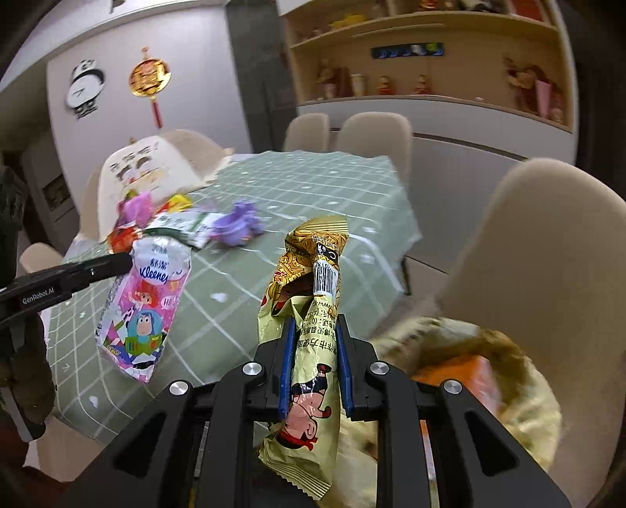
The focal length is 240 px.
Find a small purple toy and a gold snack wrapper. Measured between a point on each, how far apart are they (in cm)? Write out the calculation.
Small purple toy: pixel (235, 228), depth ≈ 30.5 cm
Gold snack wrapper: pixel (301, 447), depth ≈ 6.8 cm
Gap in the image plane ≈ 14.8 cm
Depth gap = 30.5 - 6.8 = 23.7 cm
Total distance = sqrt(gap in the image plane^2 + depth gap^2) = sqrt(14.8^2 + 23.7^2) = 27.9 cm
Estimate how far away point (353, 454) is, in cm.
15.2
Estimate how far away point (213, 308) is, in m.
0.24
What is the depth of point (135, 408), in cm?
15.3
